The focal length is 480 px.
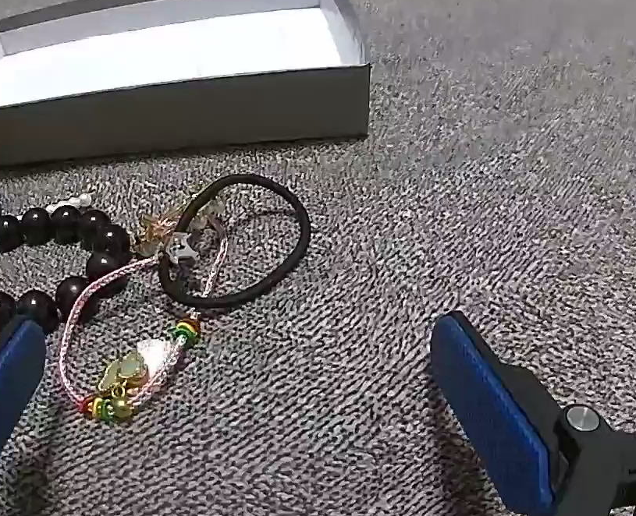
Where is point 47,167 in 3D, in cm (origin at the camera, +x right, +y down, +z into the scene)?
(-13.7, -4.4, 21.5)

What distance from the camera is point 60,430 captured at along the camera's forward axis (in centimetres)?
11.5

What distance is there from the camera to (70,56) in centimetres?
31.4

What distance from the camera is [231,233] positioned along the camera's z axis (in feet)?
0.58

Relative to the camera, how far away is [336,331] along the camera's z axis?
0.468ft

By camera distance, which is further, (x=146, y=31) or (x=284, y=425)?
(x=146, y=31)

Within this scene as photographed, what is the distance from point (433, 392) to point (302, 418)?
3.6 cm

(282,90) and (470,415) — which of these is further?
(282,90)

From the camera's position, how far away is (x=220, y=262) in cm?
16.7

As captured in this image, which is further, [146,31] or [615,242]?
[146,31]

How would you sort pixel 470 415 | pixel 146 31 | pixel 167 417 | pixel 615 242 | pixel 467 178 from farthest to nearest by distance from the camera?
pixel 146 31, pixel 467 178, pixel 615 242, pixel 167 417, pixel 470 415

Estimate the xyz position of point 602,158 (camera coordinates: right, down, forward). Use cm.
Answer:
(14.4, -4.3, 20.7)

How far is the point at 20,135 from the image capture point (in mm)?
200

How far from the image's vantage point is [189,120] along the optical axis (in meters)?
0.21

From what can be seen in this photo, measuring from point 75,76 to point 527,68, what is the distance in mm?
310

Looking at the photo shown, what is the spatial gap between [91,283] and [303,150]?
0.11 meters

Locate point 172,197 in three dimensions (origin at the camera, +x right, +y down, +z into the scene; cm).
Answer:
(-6.2, -2.5, 19.7)

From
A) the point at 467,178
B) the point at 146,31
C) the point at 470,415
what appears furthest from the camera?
the point at 146,31

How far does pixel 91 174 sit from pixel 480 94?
212mm

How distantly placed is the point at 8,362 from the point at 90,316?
0.194ft

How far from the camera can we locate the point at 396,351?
137 mm

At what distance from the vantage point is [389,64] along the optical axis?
27.8 cm
